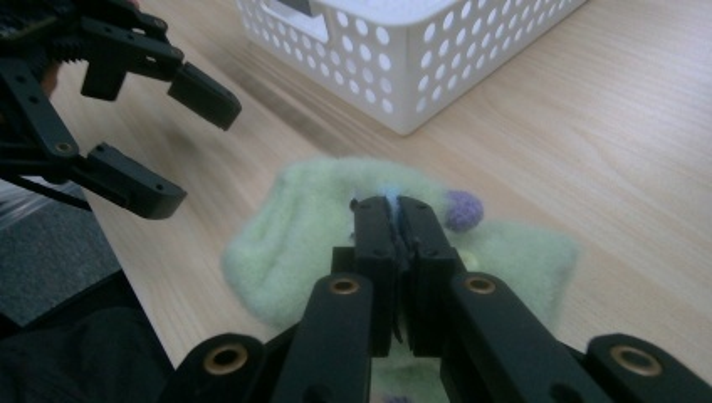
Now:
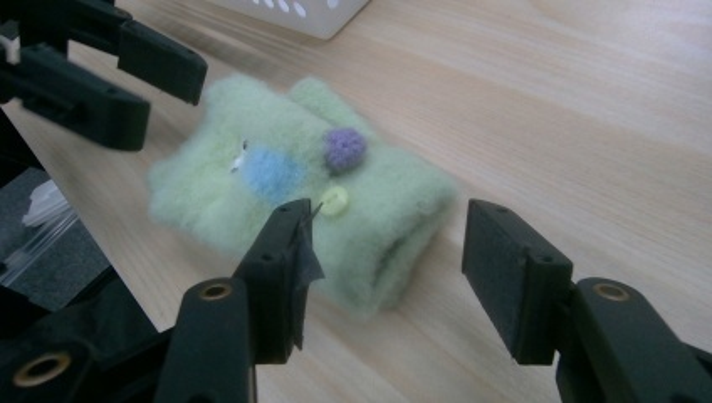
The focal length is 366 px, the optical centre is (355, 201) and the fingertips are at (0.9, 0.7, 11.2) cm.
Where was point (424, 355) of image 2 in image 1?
out of view
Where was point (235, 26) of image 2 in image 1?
[311, 96]
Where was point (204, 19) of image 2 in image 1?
[275, 78]
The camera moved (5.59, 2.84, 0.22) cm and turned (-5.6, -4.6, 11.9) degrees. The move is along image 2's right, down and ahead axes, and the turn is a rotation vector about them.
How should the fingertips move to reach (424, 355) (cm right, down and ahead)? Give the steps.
Match in image 1: out of view, so can't triangulate
Depth ~ 13.2 cm
Right of the camera = (x - centre x) * depth / focal length = (424 - 355) * 13.2 / 366 = 2.5 cm
Down from the camera = (y - centre y) * depth / focal length = (355 - 201) * 13.2 / 366 = 5.6 cm
From the fingertips = (right, down, depth) - fingertips = (2.5, 5.6, 13.2) - (0.9, 0.7, 11.2) = (1.6, 4.9, 2.0) cm
Is that point where the fingertips would close? no
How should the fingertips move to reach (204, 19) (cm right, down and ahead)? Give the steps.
Match in image 1: (275, 78)
Lens distortion: small
Without the rotation = (275, 78) rotated by (5.6, 4.6, -11.9) degrees = (275, 56)
Shift in x = 275 - 204 = 71 px
Pixels from centre = 275 - 355 = -80 px
Depth = (focal length * move right - pixels from centre * move ahead) / shift = (366 * 5.59 - (-80) * 0.22) / 71 = (2045.94 - (-17.6)) / 71 = 2063.54 / 71 = 29.1 cm
Right of the camera ~ -12.2 cm
Down from the camera ~ -14.6 cm
From the fingertips = (right, down, depth) - fingertips = (-12.2, -14.6, 29.1) - (0.9, 0.7, 11.2) = (-13.1, -15.3, 17.9) cm
Is that point where the fingertips would close? no
